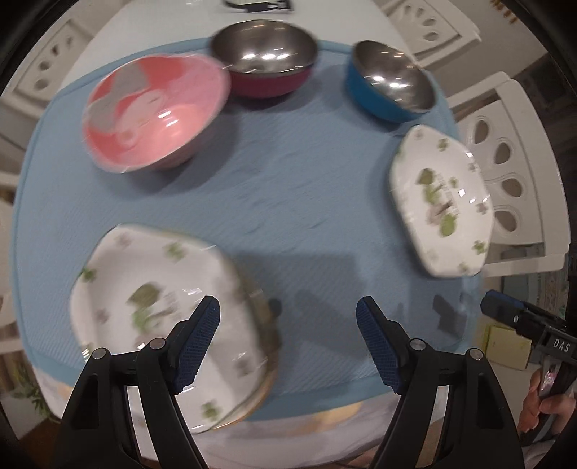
I want to know how far the pink bowl seen at 151,112 is from the camera. Answer in a sentence. It's roughly 6.5 inches from the lens.
Say how far the paler cloth seen at 324,429 is from the maroon steel bowl seen at 267,61. Answer in a sentence. My estimate is 16.6 inches.
camera to the blue steel bowl seen at 392,83 distance pls
Answer in a sentence. The camera is 8.1 inches from the blue steel bowl seen at 392,83.
How far away from the viewer does the blue mat seen at 288,188 sit? Answer in a sentence. The camera is 7.7 inches from the blue mat seen at 288,188.
Estimate how far from the lens the paler cloth seen at 324,429 is. Tell me briefly. Estimated at 7.1 inches.
What's the z-distance of point 175,131 from the camera? Tell me briefly. Somewhere near 7.1 inches.
